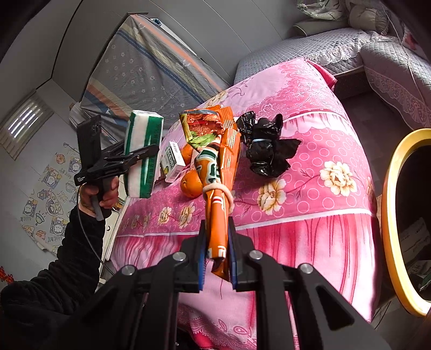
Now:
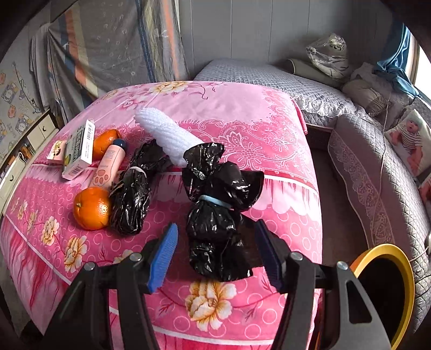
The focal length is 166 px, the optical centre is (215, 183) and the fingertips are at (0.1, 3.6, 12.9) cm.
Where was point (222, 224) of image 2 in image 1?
[264, 146]
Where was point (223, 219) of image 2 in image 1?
[264, 144]
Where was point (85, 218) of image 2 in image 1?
[191, 187]
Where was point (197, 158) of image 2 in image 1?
[242, 123]
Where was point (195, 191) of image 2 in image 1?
[248, 140]
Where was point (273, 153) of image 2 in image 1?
[293, 103]
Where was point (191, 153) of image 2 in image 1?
[238, 123]
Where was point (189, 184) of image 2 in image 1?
[244, 138]
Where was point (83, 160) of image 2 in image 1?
[179, 165]
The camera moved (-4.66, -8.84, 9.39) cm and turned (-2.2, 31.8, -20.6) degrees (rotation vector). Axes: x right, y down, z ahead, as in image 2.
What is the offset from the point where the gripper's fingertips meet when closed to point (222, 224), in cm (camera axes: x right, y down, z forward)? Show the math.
In image 1: (264, 146)
Lens distortion: small
With the camera's turn undone = (264, 146) rotated by (2.2, -31.8, 20.6) degrees = (183, 143)
Parallax in y = 143 - 224 = -81 px
Pixels from centre = 143 - 183 = -40 px
Depth = (focal length * move down - pixels from centre * move ahead) / parallax = (166 * (-8.84) - (-40) * 9.39) / (-81) = (-1467.44 - (-375.6)) / (-81) = -1091.84 / (-81) = 13.5 cm
Right of the camera = (x - centre x) * depth / focal length = (222 - 215) * 13.5 / 166 = 0.6 cm
Down from the camera = (y - centre y) * depth / focal length = (224 - 183) * 13.5 / 166 = 3.3 cm
From the fingertips = (right, down, depth) - fingertips = (0.6, 3.3, 13.5) - (0.1, 3.6, 12.9) = (0.5, -0.3, 0.6) cm
Between the fingers? maybe
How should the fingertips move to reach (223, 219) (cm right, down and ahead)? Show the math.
In image 1: (264, 144)
Lens distortion: small
With the camera's turn undone = (264, 144) rotated by (2.2, -31.8, 20.6) degrees = (183, 141)
Parallax in y = 141 - 219 = -78 px
Pixels from centre = 141 - 183 = -42 px
Depth = (focal length * move down - pixels from centre * move ahead) / parallax = (166 * (-8.84) - (-42) * 9.39) / (-78) = (-1467.44 - (-394.38)) / (-78) = -1073.06 / (-78) = 13.8 cm
Right of the camera = (x - centre x) * depth / focal length = (223 - 215) * 13.8 / 166 = 0.7 cm
Down from the camera = (y - centre y) * depth / focal length = (219 - 183) * 13.8 / 166 = 3.0 cm
From the fingertips = (right, down, depth) - fingertips = (0.7, 3.0, 13.8) - (0.1, 3.6, 12.9) = (0.6, -0.6, 0.9) cm
Between the fingers? maybe
